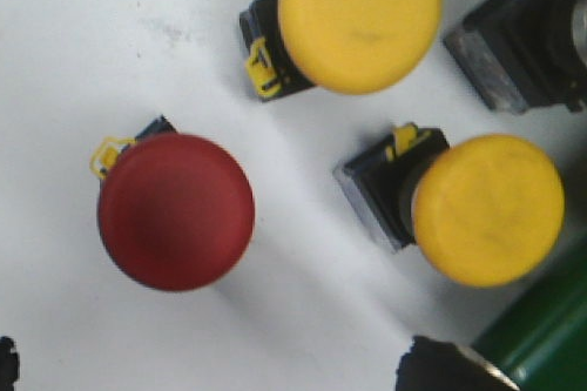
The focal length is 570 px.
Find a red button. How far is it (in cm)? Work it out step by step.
Pixel: (176, 197)
Edge pixels: (120, 157), (230, 266)
Size in pixels = sqrt((230 - 120)^2 + (266 - 157)^2) = 155 px
Real size ≈ 3.7 cm
Distance from the camera = focal length * real size / size in pixels = 570 * 3.7 / 155 = 13.6 cm
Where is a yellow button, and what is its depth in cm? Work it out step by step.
Pixel: (488, 200)
Edge pixels: (434, 265), (545, 154)
Size in pixels = sqrt((545 - 434)^2 + (265 - 154)^2) = 157 px
Real size ≈ 3.8 cm
Distance from the camera = focal length * real size / size in pixels = 570 * 3.8 / 157 = 13.8 cm
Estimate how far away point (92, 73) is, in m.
0.203
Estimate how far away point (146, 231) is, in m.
0.137
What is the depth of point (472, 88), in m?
0.215
